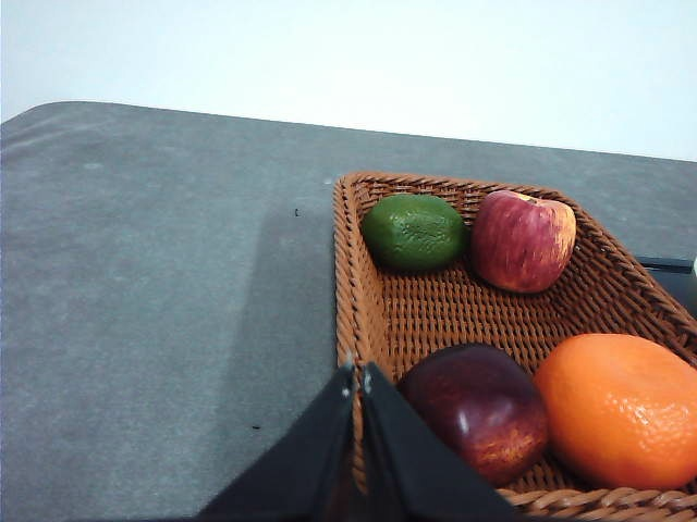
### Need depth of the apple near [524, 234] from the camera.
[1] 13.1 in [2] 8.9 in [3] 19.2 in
[1] 13.1 in

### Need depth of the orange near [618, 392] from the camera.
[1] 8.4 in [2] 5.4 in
[1] 8.4 in

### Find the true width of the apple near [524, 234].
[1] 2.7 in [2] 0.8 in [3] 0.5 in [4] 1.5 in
[1] 2.7 in

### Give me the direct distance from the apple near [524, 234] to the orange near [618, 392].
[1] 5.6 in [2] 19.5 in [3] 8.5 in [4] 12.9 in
[1] 5.6 in

